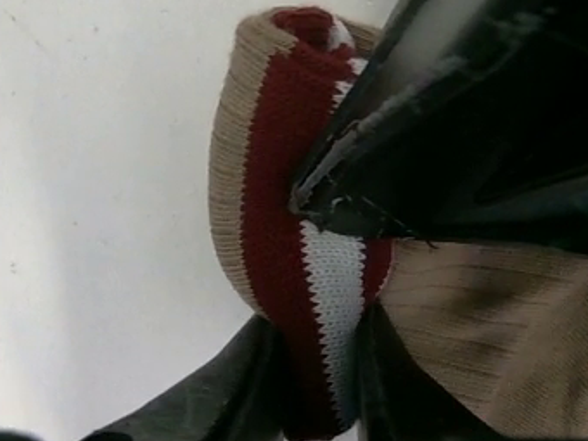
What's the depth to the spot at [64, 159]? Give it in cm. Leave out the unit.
14.5
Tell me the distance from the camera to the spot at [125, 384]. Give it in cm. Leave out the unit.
16.2
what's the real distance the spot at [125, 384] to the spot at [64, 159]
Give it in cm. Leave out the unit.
5.5
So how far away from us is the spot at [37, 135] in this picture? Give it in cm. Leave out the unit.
14.4
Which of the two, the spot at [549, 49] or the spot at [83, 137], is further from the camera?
spot at [83, 137]
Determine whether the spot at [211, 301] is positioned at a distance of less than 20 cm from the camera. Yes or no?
yes
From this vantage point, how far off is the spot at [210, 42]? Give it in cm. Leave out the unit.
13.5
